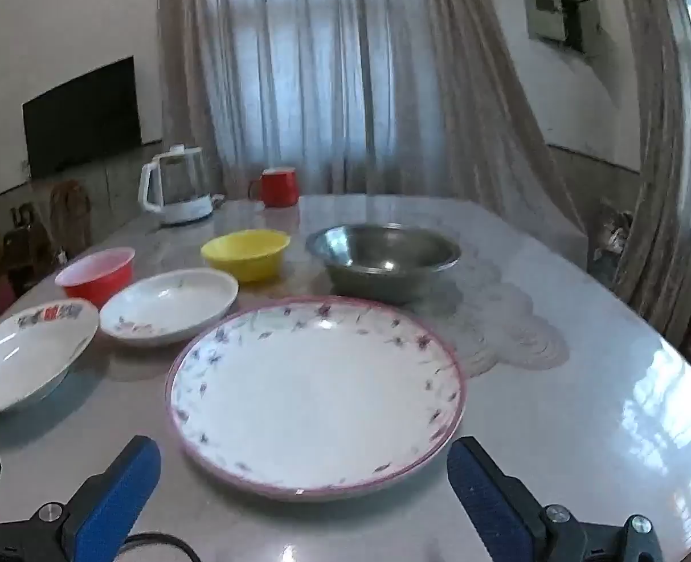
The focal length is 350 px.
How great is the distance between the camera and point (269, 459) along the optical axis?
19.3cm

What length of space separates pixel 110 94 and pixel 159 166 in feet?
5.64

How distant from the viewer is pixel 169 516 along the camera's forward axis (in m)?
0.14

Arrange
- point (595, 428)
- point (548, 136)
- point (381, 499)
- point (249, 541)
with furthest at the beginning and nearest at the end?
1. point (548, 136)
2. point (595, 428)
3. point (381, 499)
4. point (249, 541)

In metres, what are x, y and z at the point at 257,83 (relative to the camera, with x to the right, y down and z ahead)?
(-0.449, -1.130, 1.703)

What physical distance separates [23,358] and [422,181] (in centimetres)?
192.2

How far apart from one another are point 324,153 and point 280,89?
454 mm

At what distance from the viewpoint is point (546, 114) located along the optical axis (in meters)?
1.97

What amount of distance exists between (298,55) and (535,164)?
1.45 meters

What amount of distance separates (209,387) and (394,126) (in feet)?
6.27

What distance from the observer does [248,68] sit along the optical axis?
1.66 metres

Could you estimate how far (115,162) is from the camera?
181.6 centimetres

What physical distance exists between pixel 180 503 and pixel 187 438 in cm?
4.1

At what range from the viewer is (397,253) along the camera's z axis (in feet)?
1.56

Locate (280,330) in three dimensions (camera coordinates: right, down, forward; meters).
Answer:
(-0.057, 0.044, 0.303)

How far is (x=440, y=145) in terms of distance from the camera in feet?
5.92

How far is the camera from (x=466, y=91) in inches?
66.20

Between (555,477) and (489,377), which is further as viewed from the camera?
(489,377)

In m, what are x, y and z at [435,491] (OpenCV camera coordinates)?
(0.062, 0.132, 0.191)

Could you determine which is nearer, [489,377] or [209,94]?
[489,377]

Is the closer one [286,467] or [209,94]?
[286,467]

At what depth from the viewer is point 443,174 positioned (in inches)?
72.58

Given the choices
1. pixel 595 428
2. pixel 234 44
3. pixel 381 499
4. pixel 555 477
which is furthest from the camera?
pixel 234 44
